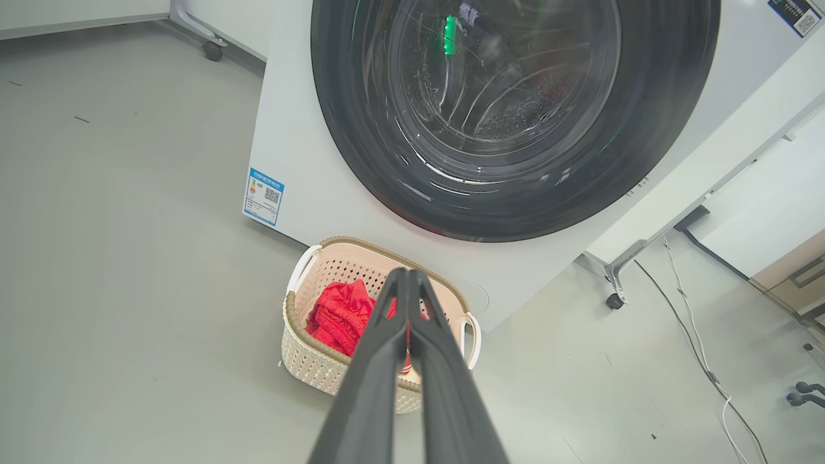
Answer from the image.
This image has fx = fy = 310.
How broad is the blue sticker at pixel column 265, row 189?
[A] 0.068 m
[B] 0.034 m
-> [A]
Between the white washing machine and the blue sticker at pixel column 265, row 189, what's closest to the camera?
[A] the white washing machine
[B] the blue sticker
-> [A]
